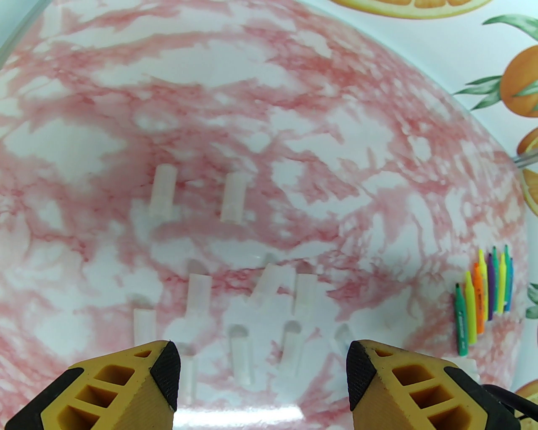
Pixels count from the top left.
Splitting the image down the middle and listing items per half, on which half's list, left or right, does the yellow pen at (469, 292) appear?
right
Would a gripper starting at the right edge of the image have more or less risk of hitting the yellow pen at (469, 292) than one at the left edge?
more
